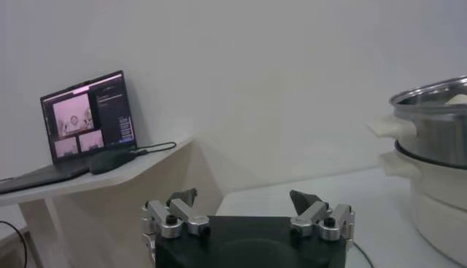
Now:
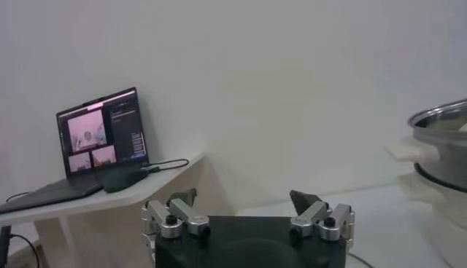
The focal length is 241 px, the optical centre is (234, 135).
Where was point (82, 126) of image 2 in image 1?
[68, 110]
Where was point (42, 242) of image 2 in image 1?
[30, 228]
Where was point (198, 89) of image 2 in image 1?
[187, 72]
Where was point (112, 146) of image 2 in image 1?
[99, 131]
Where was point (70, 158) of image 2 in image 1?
[56, 143]
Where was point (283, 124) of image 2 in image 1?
[271, 107]
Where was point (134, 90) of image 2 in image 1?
[121, 74]
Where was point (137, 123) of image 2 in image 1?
[125, 107]
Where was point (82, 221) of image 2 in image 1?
[70, 207]
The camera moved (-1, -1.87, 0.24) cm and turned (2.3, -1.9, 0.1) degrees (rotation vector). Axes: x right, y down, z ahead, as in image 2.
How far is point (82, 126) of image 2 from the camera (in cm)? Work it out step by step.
In image 1: (68, 110)
Lens distortion: small
With the camera's turn undone = (68, 110) rotated by (-2.3, 1.9, -0.1) degrees = (80, 120)
Shift in y = 120 - 126 = -6 px, too small to triangulate
Estimated depth ≈ 83.2 cm
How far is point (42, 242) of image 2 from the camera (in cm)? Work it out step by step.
In image 1: (30, 228)
Lens distortion: small
With the camera's turn undone = (30, 228) rotated by (-2.3, 1.9, -0.1) degrees = (40, 237)
Shift in y = 237 - 242 = -5 px, too small to triangulate
Estimated depth ≈ 75.7 cm
